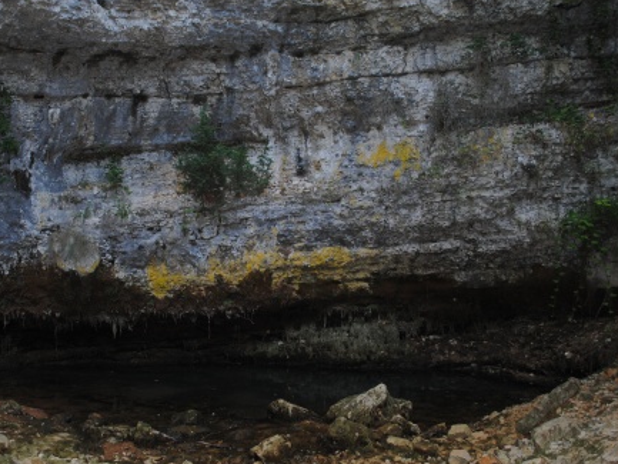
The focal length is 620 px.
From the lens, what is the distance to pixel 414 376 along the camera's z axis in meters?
11.3

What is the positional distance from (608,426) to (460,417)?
2.87m

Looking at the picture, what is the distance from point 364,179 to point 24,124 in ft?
20.2

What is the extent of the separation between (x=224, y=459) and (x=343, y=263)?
17.0 ft

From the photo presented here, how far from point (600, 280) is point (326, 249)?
474 cm

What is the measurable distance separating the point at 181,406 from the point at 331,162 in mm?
5042

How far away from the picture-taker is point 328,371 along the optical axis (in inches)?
467

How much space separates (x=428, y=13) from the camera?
34.9ft

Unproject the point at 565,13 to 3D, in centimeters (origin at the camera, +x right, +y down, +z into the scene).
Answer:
(427, -364, 1075)

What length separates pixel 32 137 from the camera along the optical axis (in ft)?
35.2

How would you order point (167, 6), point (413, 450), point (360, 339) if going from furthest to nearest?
point (360, 339), point (167, 6), point (413, 450)

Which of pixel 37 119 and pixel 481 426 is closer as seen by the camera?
pixel 481 426

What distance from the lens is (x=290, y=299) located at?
1171 centimetres

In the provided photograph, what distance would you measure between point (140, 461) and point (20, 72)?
23.6ft

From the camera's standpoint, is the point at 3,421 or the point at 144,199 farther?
the point at 144,199

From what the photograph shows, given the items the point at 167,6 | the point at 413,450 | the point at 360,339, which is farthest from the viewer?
the point at 360,339

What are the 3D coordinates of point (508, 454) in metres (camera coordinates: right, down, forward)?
(2.03, 2.27, 6.39)

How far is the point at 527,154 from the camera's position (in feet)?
35.9

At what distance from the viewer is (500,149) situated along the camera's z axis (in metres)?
11.0

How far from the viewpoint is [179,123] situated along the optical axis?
37.1 feet

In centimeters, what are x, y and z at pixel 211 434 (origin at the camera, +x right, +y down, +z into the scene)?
(-126, 263, 785)

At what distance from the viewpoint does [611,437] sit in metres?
5.64

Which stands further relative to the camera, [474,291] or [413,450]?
[474,291]
